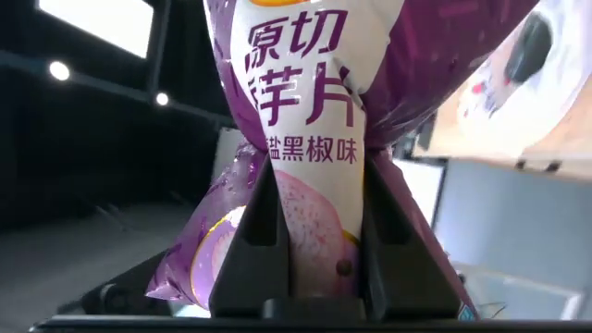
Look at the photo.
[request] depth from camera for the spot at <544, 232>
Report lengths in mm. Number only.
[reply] 1729
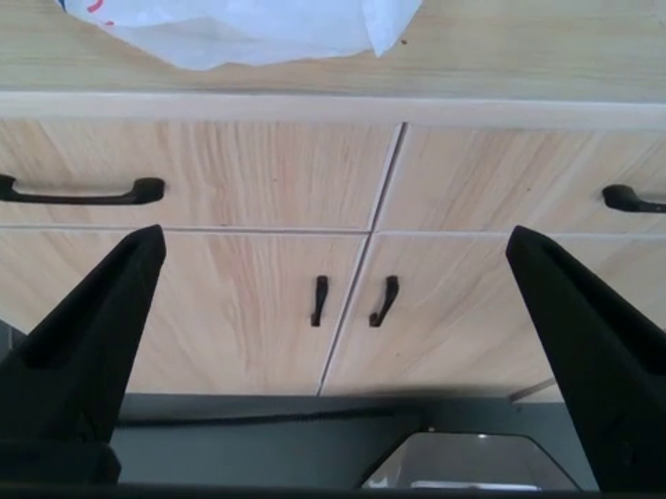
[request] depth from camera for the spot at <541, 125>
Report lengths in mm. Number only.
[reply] 294
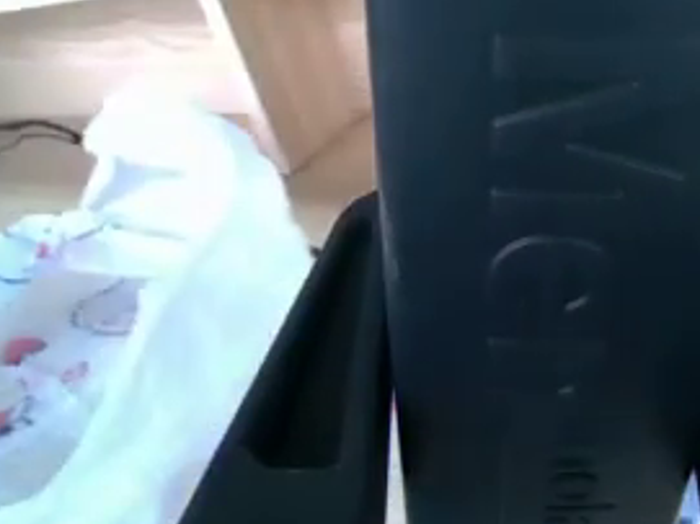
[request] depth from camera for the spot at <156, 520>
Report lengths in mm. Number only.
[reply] 369
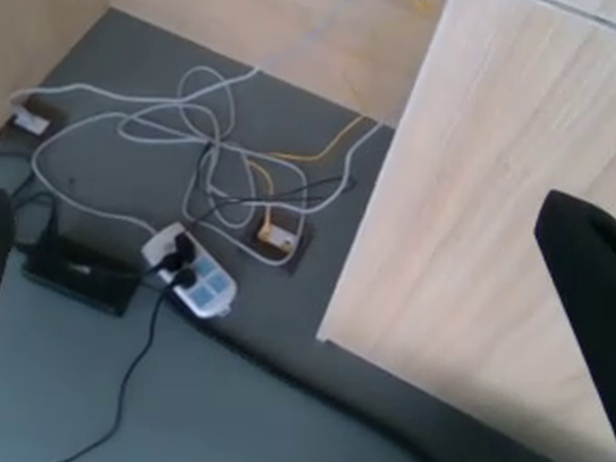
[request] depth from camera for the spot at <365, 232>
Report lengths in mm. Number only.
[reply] 807
